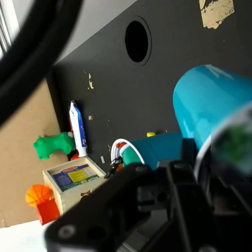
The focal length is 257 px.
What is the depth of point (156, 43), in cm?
42.6
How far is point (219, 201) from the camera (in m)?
0.121
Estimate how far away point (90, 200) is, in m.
0.101
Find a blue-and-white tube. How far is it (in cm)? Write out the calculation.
Position in the image: (78, 127)
Endpoints: (72, 100), (84, 156)
Size in the image = sqrt((84 - 72)**2 + (156 - 100)**2) = 57 px
Real size ~ 17.3 cm
Depth = focal length * real size / size in the image = 257 * 17.3 / 57 = 78.0 cm
